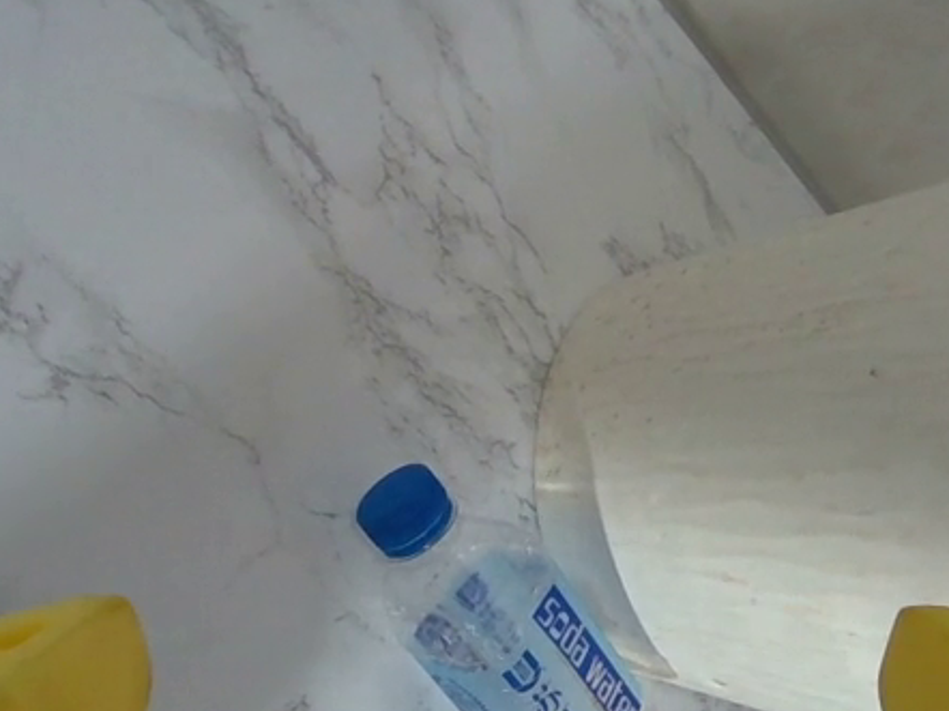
### Using camera axes x forward, y left, z up, what displacement in m would take the gripper's fingertips to the bottle?
[0.208, 0.007, -0.053]

